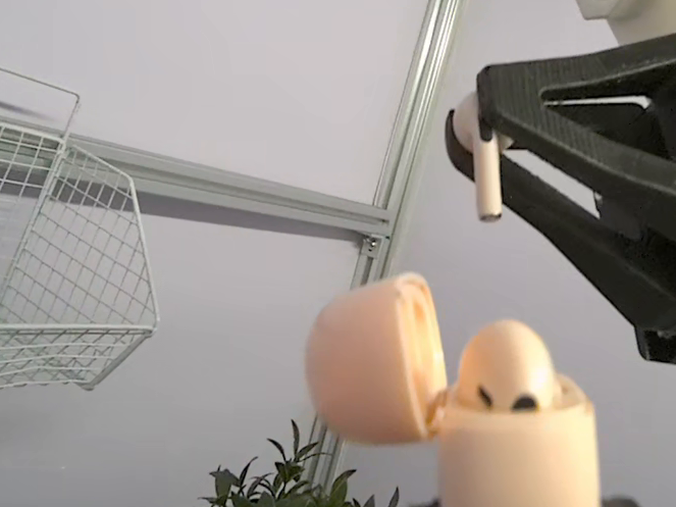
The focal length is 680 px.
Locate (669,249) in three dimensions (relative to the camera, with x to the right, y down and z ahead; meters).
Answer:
(0.082, 0.000, 0.159)

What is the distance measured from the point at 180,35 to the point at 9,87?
147mm

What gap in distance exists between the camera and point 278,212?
75.5cm

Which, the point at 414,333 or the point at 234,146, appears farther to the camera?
the point at 234,146

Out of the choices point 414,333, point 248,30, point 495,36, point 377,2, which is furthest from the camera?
point 495,36

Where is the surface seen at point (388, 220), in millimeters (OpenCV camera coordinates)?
(71, -42, 906)

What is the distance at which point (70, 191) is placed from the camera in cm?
58.4

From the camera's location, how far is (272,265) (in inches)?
32.06

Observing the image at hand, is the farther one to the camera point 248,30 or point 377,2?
point 377,2

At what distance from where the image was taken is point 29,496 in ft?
2.198

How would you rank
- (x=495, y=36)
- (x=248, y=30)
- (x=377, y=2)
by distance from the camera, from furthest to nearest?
(x=495, y=36)
(x=377, y=2)
(x=248, y=30)

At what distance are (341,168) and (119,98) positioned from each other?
0.999ft

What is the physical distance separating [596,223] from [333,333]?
90mm

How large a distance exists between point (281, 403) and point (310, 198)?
0.810ft

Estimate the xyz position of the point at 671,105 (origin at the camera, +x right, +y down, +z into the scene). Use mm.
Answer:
(82, -34, 155)

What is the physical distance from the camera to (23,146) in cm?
53.6

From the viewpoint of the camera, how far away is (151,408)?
74.0 cm

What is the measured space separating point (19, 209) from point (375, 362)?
53.6 cm

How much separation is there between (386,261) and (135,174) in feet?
1.329

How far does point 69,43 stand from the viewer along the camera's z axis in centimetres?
55.5

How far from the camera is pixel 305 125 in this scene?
77.7 centimetres

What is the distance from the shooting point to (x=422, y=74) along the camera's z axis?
35.67 inches
